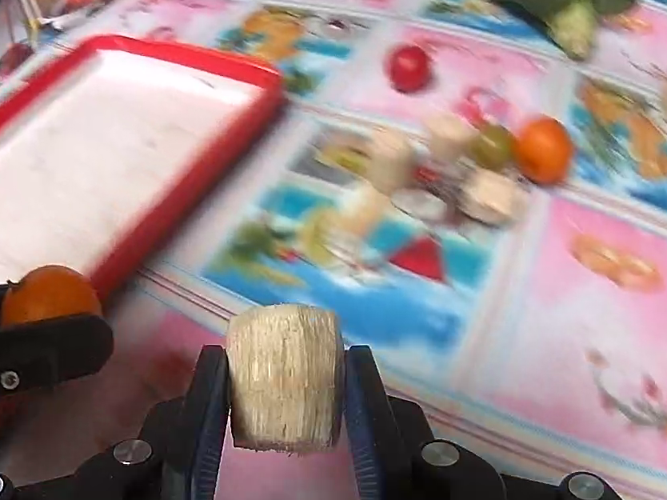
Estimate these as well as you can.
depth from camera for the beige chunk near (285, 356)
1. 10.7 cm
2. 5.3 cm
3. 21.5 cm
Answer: 1. 10.7 cm
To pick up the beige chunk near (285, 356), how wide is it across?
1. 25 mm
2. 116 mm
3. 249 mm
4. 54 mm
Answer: 1. 25 mm
